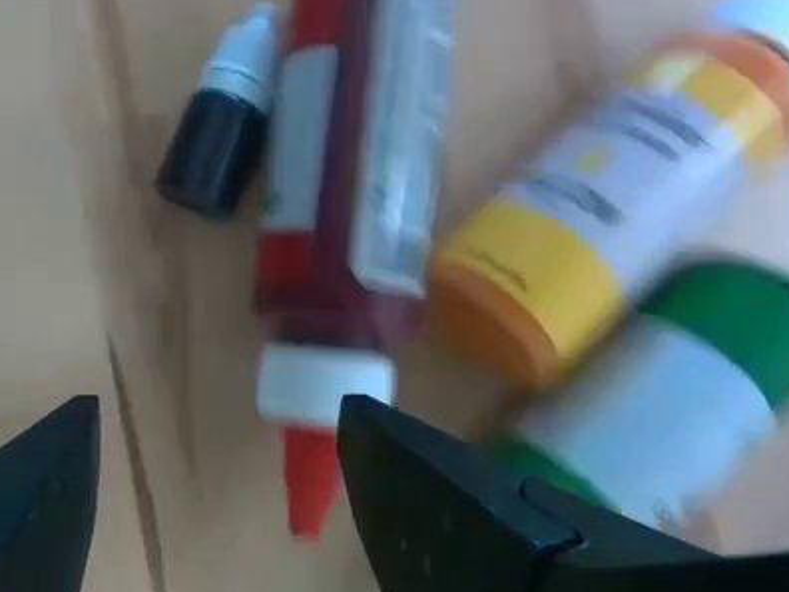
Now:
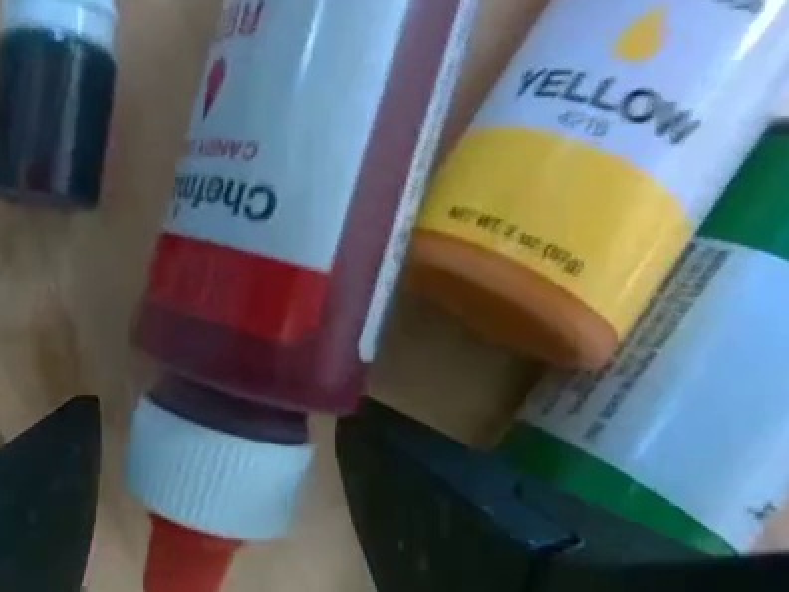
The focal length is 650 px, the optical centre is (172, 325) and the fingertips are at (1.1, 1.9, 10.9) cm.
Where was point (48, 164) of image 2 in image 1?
[208, 179]
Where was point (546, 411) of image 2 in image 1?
[522, 417]
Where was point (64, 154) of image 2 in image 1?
[219, 174]
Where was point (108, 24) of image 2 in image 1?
[266, 96]
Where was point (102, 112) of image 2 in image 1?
[252, 151]
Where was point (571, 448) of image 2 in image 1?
[534, 443]
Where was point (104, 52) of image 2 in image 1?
[259, 116]
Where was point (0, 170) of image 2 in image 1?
[175, 179]
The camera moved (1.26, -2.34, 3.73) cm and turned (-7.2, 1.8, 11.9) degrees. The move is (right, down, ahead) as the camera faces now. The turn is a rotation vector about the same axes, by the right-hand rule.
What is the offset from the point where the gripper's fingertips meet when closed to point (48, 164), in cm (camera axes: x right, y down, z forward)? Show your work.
Match in image 1: (208, 179)
Lens distortion: small
With the camera's turn undone = (208, 179) rotated by (7.2, -1.8, -11.9) degrees = (148, 89)
Disparity in x = 148 − 48 = 100 px
Pixels from centre = 148 − 172 = -24 px
Depth = (focal length × move right − pixels from centre × move ahead) / disparity = (650 × 1.26 − (-24) × 3.73) / 100 = (819 − (-89.52)) / 100 = 908.52 / 100 = 9.1 cm
Right of the camera = (x − centre x) × depth / focal length = (48 − 172) × 9.1 / 650 = -1.7 cm
Down from the camera = (y − centre y) × depth / focal length = (164 − 325) × 9.1 / 650 = -2.3 cm
From the fingertips = (right, down, depth) − fingertips = (-1.7, -2.3, 9.1) − (1.1, 1.9, 10.9) = (-2.8, -4.2, -1.8) cm
Between the fingers? no
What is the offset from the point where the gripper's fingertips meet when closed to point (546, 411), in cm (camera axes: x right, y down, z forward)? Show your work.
Match in image 1: (522, 417)
Lens distortion: small
With the camera's turn undone = (522, 417) rotated by (7.2, -1.8, -11.9) degrees = (498, 264)
Disparity in y = 264 − 411 = -147 px
Pixels from centre = 264 − 325 = -61 px
Depth = (focal length × move down − pixels from centre × move ahead) / disparity = (650 × (-2.34) − (-61) × 3.73) / (-147) = (-1521 − (-227.53)) / (-147) = -1293.47 / (-147) = 8.8 cm
Right of the camera = (x − centre x) × depth / focal length = (546 − 172) × 8.8 / 650 = 5.1 cm
Down from the camera = (y − centre y) × depth / focal length = (411 − 325) × 8.8 / 650 = 1.2 cm
From the fingertips = (right, down, depth) − fingertips = (5.1, 1.2, 8.8) − (1.1, 1.9, 10.9) = (4.0, -0.7, -2.1) cm
Between the fingers? maybe
